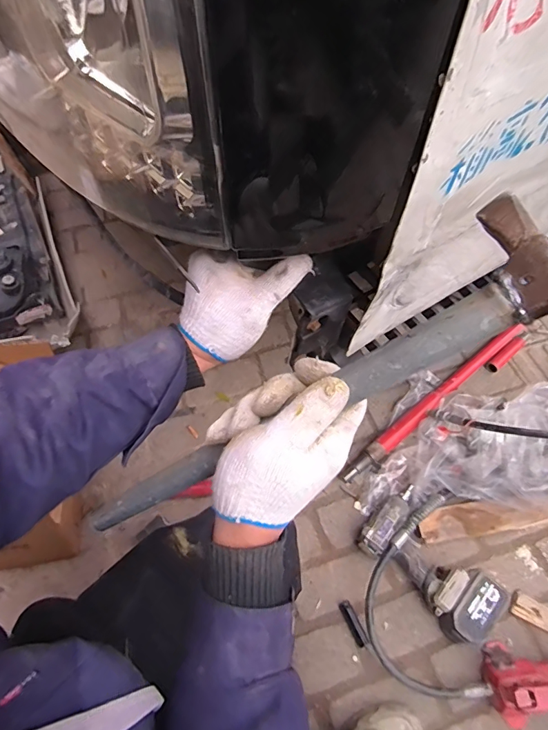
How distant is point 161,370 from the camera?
1.275ft

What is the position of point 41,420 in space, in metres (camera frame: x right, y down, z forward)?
(-0.187, 0.045, 0.350)

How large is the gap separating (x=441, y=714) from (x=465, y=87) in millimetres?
903

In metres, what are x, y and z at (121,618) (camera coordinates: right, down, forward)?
(-0.174, 0.290, 0.496)

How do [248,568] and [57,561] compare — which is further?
[57,561]

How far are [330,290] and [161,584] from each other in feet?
1.376

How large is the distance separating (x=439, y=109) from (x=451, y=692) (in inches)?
34.22

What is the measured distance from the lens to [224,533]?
1.027 feet

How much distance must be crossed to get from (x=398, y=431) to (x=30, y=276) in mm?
985

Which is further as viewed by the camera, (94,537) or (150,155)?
(94,537)

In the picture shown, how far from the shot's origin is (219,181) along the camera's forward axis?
0.269 metres

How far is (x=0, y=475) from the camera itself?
0.329 m

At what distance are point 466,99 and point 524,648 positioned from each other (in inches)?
36.25

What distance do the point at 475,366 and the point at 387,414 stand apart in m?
0.255

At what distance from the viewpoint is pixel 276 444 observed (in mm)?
283

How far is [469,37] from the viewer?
22.2cm

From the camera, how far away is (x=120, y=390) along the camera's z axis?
1.228 feet

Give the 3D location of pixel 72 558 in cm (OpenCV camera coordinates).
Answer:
(-39.0, 37.4, 83.8)

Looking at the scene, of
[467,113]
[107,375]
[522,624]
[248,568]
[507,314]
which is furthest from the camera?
[522,624]

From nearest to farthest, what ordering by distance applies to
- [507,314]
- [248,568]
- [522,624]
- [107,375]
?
[507,314] → [248,568] → [107,375] → [522,624]

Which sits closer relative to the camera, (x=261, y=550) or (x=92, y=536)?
(x=261, y=550)

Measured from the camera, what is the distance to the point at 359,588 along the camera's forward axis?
2.705 feet

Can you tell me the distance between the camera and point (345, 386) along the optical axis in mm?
278
